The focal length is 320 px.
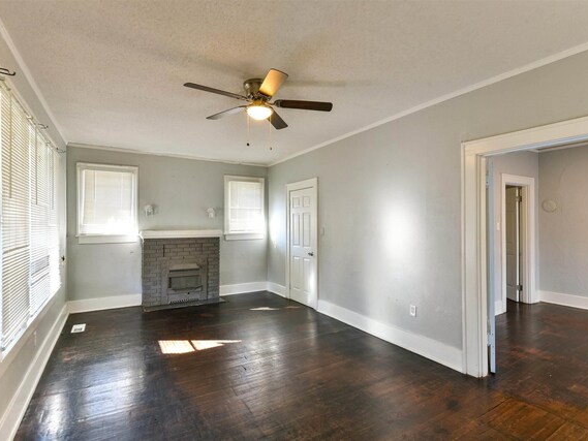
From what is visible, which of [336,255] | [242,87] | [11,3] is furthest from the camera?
[336,255]

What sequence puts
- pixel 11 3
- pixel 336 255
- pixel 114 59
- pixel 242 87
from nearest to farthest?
pixel 11 3 < pixel 114 59 < pixel 242 87 < pixel 336 255

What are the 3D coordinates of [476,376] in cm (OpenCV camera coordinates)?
(164, 140, 283)

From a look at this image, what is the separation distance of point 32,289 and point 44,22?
2041 millimetres

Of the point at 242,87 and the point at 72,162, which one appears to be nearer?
the point at 242,87

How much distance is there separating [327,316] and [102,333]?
2970 millimetres

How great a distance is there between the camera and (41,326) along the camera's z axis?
3.24 m

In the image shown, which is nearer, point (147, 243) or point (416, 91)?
point (416, 91)

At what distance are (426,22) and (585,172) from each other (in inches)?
189

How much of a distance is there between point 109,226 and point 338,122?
157 inches

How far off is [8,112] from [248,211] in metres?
4.47

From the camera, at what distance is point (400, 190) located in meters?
3.61

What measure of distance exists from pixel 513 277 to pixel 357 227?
327 cm

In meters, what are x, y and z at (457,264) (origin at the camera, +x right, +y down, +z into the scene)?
(1.55, 0.42, 3.00)

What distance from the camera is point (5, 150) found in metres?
2.10

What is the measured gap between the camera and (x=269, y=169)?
21.7ft

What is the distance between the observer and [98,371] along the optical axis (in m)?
3.13

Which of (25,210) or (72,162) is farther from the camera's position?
(72,162)

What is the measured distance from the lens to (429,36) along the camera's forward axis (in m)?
2.08

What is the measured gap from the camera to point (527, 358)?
126 inches

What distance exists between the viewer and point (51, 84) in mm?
2890

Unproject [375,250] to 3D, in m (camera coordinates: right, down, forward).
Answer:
(1.02, 0.37, 3.96)

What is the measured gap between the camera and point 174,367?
10.5 feet
